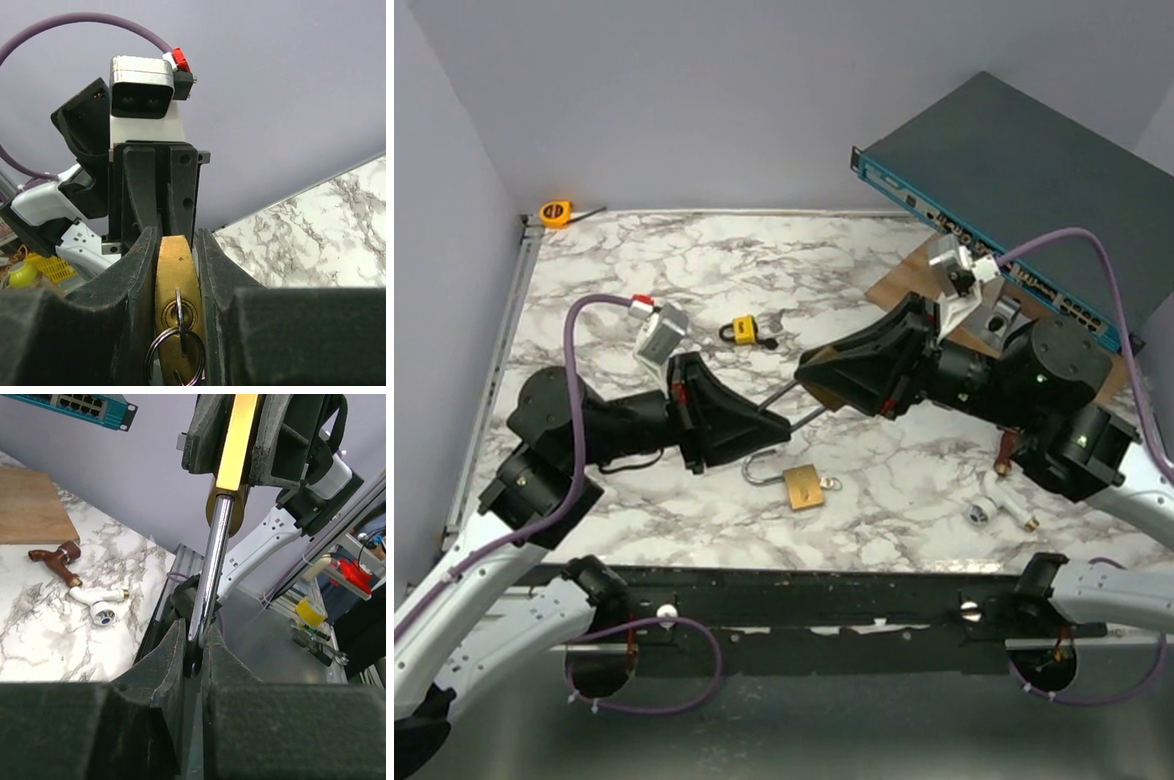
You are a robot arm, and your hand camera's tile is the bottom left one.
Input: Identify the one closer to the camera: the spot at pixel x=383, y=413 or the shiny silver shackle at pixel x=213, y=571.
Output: Looks like the shiny silver shackle at pixel x=213, y=571.
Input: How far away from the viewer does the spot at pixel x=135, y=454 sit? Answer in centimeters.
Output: Looks like 74.2 cm.
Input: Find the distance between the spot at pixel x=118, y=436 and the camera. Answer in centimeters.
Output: Its depth is about 72.4 cm.
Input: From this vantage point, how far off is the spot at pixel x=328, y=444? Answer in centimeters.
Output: The spot at pixel x=328, y=444 sits about 30.7 cm away.
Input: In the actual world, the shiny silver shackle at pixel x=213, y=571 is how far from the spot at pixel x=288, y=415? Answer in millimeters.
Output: It comes to 99 mm.
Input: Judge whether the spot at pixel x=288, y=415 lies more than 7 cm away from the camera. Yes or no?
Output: yes
